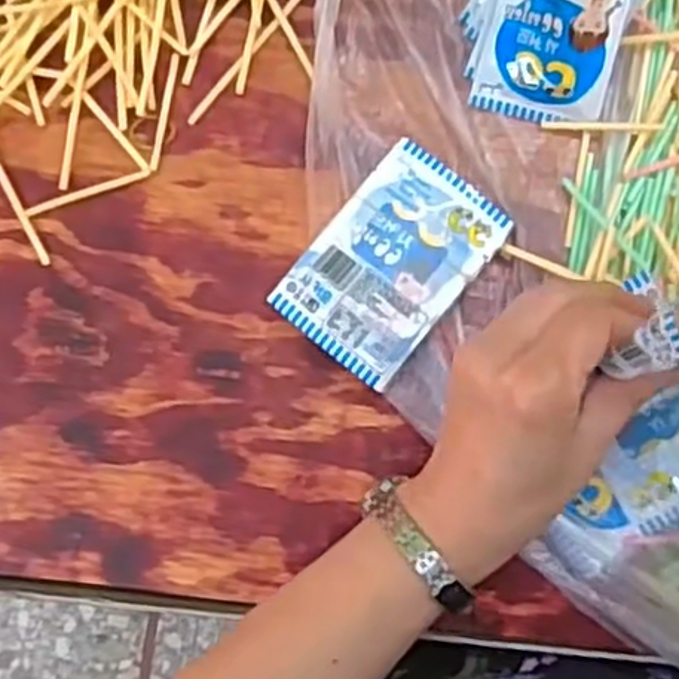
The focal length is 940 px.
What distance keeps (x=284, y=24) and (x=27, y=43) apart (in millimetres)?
133

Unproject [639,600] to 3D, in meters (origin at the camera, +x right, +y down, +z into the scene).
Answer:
(0.135, 0.117, 0.422)

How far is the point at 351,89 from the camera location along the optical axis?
470 millimetres

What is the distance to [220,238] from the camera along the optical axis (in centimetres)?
47.6

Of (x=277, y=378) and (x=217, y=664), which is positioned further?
(x=277, y=378)

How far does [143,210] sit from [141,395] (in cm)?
9.4

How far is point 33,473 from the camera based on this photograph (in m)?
0.474

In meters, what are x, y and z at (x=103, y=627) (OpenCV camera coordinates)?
(-0.260, 0.317, 1.084)

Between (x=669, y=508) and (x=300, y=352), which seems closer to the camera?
(x=669, y=508)

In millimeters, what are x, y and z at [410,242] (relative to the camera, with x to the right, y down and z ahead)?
(34, -46, 440)

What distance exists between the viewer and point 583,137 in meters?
0.462

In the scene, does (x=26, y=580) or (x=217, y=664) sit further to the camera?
(x=26, y=580)

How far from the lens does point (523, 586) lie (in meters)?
0.448

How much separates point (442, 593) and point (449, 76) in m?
0.251

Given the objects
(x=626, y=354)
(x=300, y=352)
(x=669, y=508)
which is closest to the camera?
(x=626, y=354)

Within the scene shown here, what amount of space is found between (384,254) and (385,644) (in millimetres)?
173

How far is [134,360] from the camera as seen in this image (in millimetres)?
474

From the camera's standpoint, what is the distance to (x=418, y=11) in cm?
46.7

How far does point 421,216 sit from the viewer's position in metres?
0.440

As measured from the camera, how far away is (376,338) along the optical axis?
439 millimetres

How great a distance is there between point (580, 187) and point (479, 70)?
78mm

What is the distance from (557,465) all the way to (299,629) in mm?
115

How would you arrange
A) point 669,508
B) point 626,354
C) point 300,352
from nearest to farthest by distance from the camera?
point 626,354, point 669,508, point 300,352
